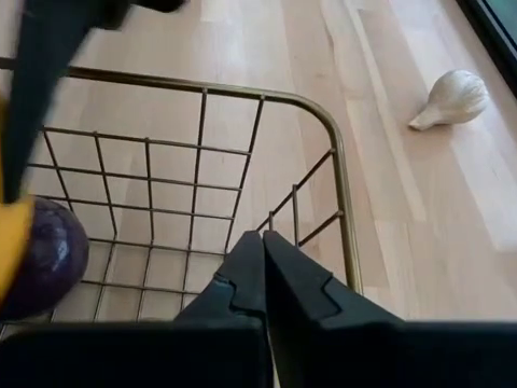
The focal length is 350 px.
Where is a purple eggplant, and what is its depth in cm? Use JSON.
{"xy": [56, 253], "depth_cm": 18.1}
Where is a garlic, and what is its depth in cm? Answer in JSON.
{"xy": [458, 96], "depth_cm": 30.1}
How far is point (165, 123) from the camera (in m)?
0.298
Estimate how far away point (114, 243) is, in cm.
23.5
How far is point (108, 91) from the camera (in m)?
0.311
